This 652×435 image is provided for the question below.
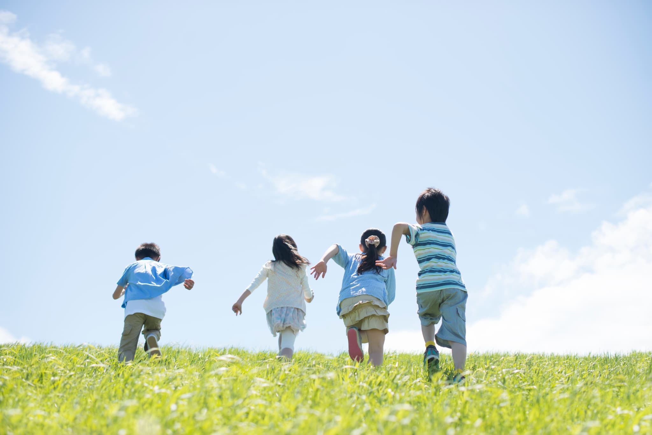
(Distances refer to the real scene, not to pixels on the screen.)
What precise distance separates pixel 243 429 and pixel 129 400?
978 millimetres

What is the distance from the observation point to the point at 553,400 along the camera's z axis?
4.17 metres

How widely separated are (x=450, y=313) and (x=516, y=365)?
188 cm

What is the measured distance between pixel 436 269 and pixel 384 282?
1.23 meters

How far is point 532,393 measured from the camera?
4719 mm

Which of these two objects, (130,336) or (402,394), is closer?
(402,394)

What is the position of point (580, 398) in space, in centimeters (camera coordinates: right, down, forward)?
(233, 165, 445)

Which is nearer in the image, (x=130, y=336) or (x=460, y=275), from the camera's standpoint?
(x=460, y=275)

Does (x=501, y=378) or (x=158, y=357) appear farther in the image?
(x=158, y=357)

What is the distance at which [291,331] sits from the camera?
23.0ft

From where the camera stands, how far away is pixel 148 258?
796 centimetres

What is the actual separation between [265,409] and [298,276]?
3.82 m

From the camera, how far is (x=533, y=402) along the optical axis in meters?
4.34

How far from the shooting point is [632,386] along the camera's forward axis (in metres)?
5.26

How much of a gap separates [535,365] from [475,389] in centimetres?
314

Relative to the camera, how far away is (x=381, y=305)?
6723 mm

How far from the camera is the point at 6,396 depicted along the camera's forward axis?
3.90 meters

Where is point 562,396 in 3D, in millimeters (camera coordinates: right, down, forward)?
(2006, 1520, 4117)

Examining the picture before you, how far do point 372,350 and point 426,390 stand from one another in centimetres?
202

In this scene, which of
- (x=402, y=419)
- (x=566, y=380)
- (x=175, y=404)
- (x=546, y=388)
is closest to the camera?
(x=402, y=419)

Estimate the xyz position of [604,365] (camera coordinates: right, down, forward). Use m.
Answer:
(4.28, 2.27, 7.46)

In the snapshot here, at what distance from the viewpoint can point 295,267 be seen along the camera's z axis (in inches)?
286

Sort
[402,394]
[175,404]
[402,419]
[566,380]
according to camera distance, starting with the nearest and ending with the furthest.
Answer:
[402,419] < [175,404] < [402,394] < [566,380]
